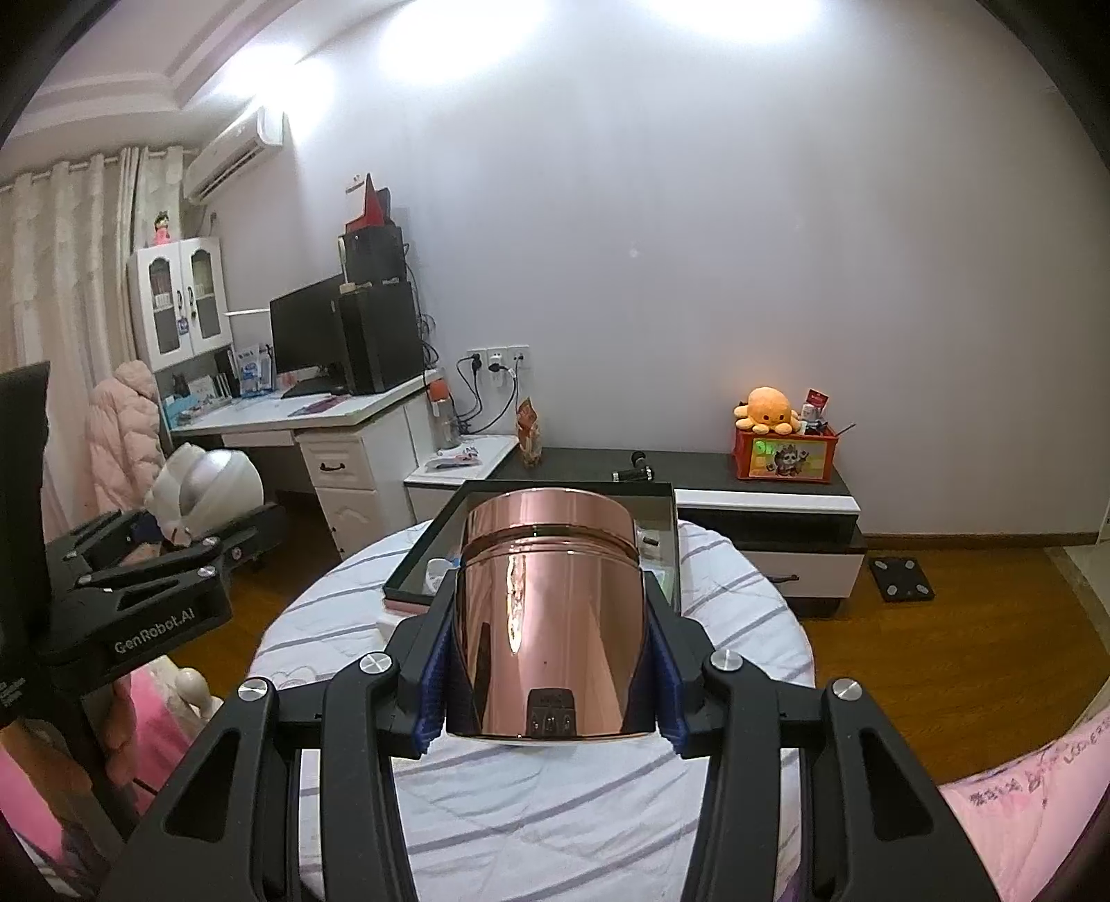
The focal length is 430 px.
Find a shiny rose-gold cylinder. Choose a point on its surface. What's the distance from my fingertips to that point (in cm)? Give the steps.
Where the fingertips would meet: pixel (550, 593), depth ≈ 12.9 cm
Shiny rose-gold cylinder: pixel (549, 599), depth ≈ 8.5 cm
Forward = object depth − fingertip depth = 8.5 − 12.9 = -4.4 cm
Right of the fingertips ≈ -0.1 cm
Down from the fingertips ≈ -1.1 cm
Distance = √(forward² + right² + down²) = √((-4.4)² + (-0.1)² + (-1.1)²) = 4.5 cm
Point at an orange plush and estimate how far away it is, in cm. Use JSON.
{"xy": [769, 411], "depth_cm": 113.2}
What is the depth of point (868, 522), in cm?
134.4
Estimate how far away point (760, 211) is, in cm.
103.9
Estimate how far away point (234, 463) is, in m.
0.149
